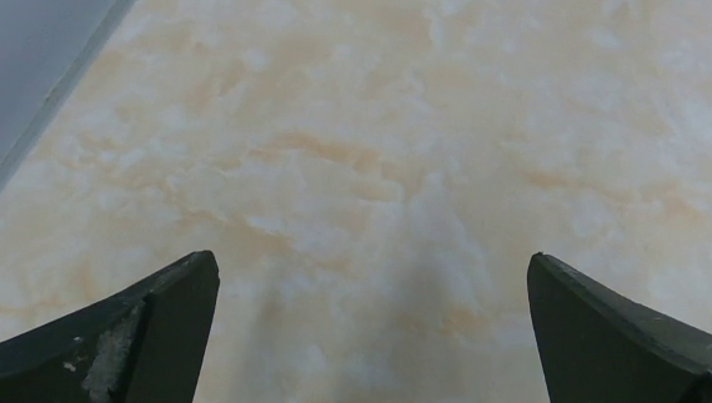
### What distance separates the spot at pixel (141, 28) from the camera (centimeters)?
30.3 centimeters

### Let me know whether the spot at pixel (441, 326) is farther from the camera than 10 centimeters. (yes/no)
yes

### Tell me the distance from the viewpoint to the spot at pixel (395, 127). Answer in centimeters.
25.3 centimeters

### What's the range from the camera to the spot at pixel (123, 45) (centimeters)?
29.9 centimeters

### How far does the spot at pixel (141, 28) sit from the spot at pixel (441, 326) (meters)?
0.231 meters

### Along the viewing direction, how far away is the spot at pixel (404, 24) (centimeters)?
27.9 centimeters

